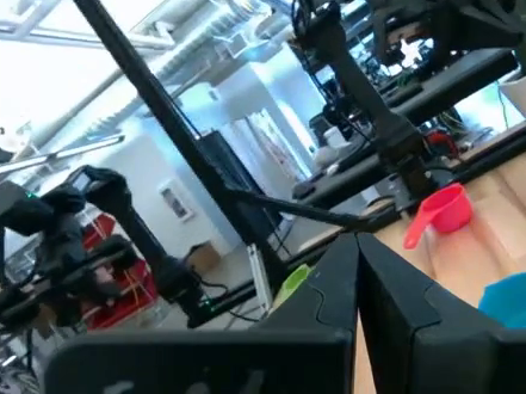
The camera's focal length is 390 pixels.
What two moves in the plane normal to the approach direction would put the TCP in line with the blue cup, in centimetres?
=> right 17.4 cm, then down 16.7 cm
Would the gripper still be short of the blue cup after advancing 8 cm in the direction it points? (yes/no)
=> yes
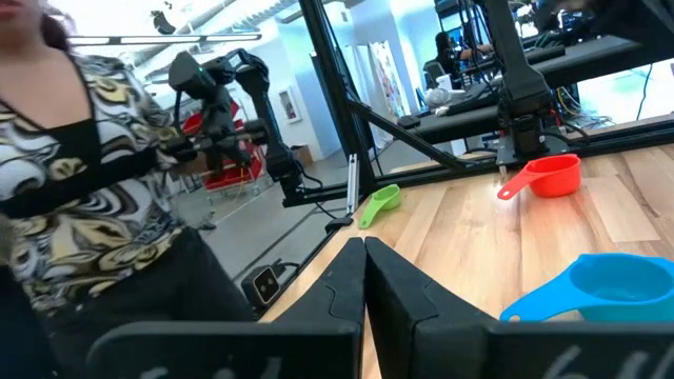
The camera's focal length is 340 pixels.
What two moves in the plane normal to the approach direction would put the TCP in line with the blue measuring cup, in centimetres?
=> right 24.7 cm, then down 13.4 cm
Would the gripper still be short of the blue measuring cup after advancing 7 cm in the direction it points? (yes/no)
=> yes
